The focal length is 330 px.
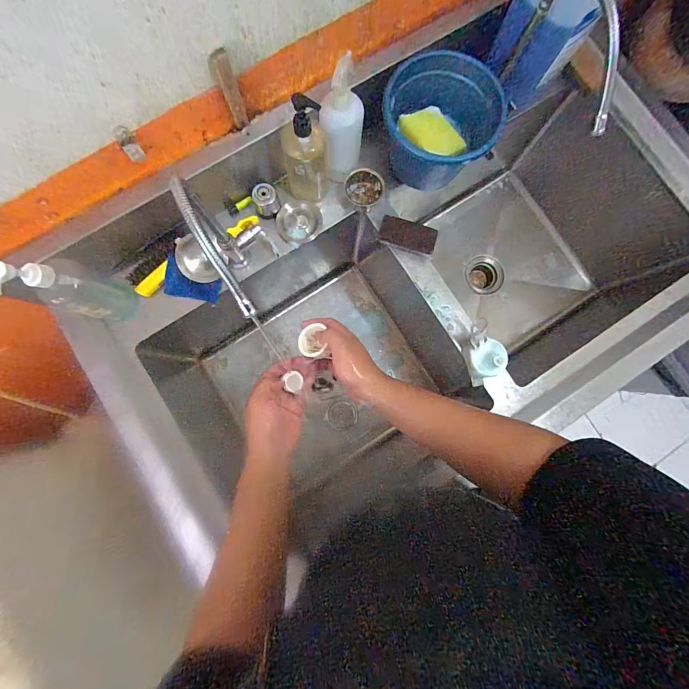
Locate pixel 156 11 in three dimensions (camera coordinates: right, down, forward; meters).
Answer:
(-0.200, -0.354, 0.354)

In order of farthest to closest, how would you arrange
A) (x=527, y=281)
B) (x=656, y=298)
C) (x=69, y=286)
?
1. (x=527, y=281)
2. (x=656, y=298)
3. (x=69, y=286)

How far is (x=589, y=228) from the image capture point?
87.0cm

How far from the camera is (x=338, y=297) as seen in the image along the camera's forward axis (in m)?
0.925

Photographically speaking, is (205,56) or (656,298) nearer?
(205,56)

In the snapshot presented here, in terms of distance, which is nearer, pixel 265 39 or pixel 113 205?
pixel 265 39

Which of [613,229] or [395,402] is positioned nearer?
[395,402]

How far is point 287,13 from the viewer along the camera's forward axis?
433mm

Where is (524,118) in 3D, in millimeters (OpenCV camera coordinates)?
(458, -574, 846)

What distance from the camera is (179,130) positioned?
479 mm

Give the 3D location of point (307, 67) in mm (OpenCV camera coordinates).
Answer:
(-57, -427, 512)

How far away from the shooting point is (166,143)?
1.590ft

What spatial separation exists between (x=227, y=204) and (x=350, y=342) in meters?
0.372

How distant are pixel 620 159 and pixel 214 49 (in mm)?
862

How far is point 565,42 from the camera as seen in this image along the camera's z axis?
515 millimetres

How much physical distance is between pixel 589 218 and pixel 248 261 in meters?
0.865

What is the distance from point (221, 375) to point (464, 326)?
2.041 feet

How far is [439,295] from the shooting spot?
62.0cm

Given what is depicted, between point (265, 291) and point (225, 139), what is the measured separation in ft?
1.306

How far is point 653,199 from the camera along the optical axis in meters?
0.722

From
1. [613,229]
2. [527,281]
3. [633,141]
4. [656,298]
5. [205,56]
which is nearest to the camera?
[205,56]

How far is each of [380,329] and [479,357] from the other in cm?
37.3

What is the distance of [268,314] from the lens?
90.1cm
